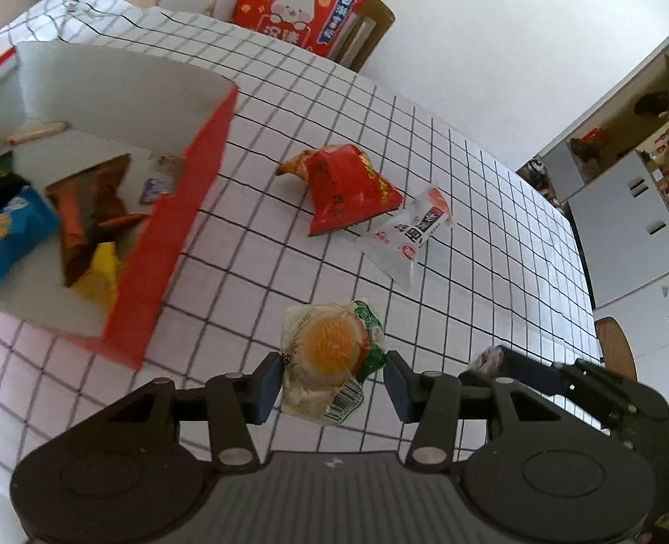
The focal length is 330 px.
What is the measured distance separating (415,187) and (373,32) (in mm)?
757

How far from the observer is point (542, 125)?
40.75 inches

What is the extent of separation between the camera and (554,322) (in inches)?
17.41

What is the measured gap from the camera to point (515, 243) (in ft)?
1.545

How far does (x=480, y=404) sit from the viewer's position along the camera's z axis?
8.5cm

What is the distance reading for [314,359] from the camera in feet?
0.394

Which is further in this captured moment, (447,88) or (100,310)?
(447,88)

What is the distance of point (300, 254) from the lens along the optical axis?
305 millimetres

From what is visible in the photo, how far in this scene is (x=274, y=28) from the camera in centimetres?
77.0

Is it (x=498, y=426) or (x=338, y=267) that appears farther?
(x=338, y=267)

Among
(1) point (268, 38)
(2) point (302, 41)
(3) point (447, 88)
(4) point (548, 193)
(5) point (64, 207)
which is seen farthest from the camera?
(4) point (548, 193)

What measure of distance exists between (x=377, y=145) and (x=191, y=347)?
341 millimetres

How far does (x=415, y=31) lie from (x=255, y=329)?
3.573 ft

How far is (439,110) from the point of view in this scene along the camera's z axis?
1.108 metres

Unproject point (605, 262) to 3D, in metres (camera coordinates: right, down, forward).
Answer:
(1.857, -0.078, 1.701)

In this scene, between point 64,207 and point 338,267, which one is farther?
point 338,267

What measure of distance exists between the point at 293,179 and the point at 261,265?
0.107m

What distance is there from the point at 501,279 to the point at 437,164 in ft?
0.635

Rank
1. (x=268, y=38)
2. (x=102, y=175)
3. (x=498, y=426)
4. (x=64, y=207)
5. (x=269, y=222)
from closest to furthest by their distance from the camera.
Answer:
1. (x=498, y=426)
2. (x=64, y=207)
3. (x=102, y=175)
4. (x=269, y=222)
5. (x=268, y=38)

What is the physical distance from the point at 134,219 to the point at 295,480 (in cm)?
22.5

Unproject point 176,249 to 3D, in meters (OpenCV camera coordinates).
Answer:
(-0.123, -0.018, 0.238)

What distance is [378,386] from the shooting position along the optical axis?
281mm

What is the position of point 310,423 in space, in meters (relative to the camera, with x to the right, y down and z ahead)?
(-0.019, 0.121, 0.243)
